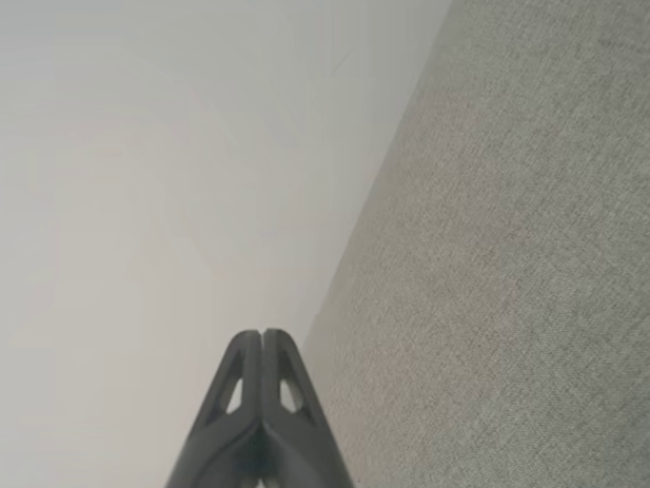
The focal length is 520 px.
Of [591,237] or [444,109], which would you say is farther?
[444,109]

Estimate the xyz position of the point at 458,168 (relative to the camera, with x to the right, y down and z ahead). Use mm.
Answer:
(68, -39, 279)

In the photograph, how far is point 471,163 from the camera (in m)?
0.268

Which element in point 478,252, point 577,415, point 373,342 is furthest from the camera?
point 373,342

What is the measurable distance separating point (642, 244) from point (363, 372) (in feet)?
0.642

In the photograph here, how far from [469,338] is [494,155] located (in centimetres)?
8.5

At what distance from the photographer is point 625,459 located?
0.160 meters

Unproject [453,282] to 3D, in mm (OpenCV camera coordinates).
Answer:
(61, 19, 257)

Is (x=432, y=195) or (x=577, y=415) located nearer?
(x=577, y=415)

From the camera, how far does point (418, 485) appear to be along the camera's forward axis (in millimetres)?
248

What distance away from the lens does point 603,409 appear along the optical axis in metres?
0.171

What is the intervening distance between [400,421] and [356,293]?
0.117 m

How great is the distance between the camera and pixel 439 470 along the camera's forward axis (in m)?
0.235

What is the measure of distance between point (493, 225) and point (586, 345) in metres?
0.072

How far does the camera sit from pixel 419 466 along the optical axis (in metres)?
0.252

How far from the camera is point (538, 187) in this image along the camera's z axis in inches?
8.61

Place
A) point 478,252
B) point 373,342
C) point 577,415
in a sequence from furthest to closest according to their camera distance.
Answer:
point 373,342
point 478,252
point 577,415

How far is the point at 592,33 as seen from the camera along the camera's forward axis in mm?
212

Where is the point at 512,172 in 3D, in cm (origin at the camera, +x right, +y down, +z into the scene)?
(8.0, -3.1, 23.6)

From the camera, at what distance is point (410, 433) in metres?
0.265

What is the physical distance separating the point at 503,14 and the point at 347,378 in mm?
237

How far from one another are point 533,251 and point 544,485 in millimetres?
85
